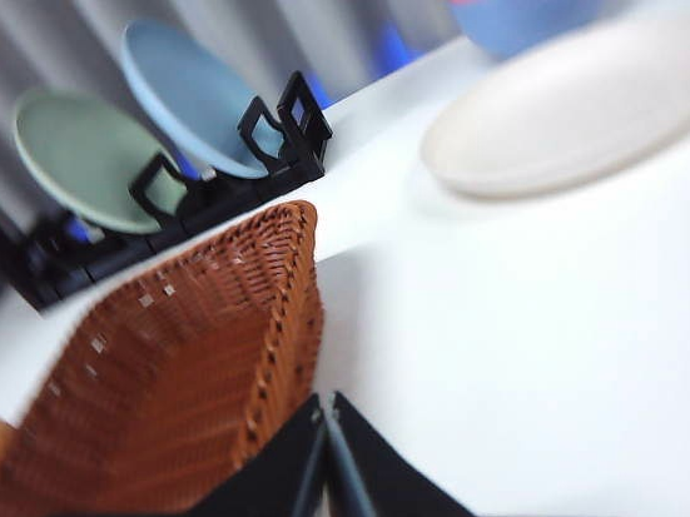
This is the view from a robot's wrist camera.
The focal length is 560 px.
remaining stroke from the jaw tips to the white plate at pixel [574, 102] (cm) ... 33.2
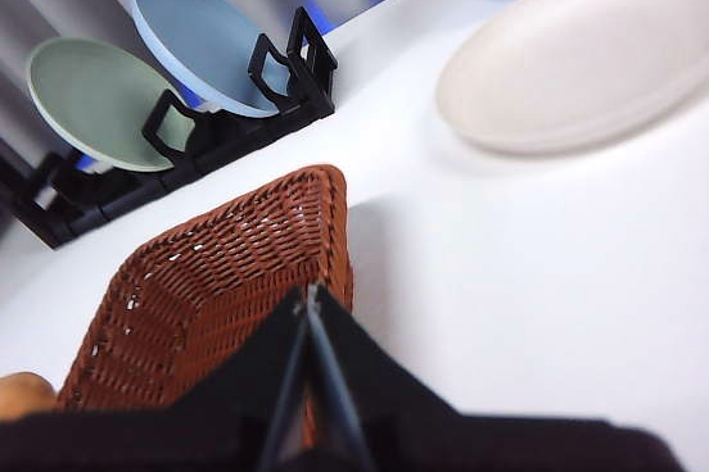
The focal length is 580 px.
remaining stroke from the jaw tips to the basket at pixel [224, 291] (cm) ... 27.0
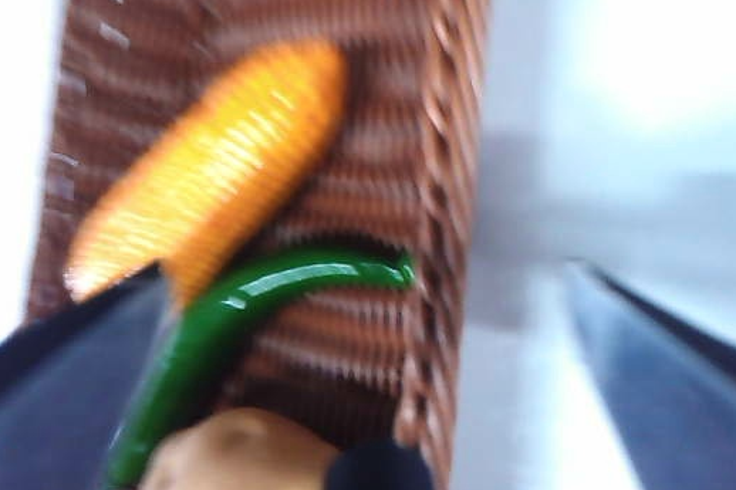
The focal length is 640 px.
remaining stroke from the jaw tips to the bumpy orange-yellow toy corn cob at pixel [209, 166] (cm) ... 9.5
